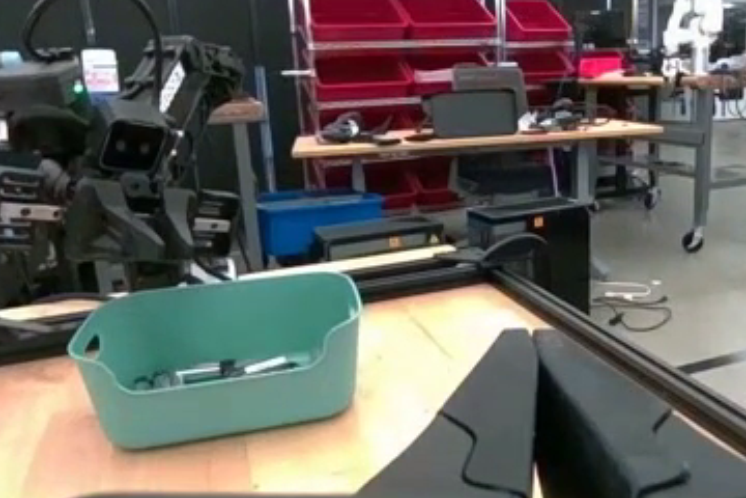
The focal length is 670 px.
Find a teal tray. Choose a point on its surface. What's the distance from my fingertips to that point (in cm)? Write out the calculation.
Where the fingertips would meet: pixel (535, 353), depth ≈ 10.9 cm
Teal tray: pixel (253, 318), depth ≈ 58.3 cm
Ahead = object depth − fingertip depth = 58.3 − 10.9 = 47.4 cm
Right of the fingertips ≈ -19.9 cm
Down from the fingertips ≈ 5.1 cm
Distance = √(ahead² + right² + down²) = √(47.4² + (-19.9)² + 5.1²) = 51.7 cm
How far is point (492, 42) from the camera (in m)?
3.532
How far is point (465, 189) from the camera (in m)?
3.393
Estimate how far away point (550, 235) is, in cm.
266.0
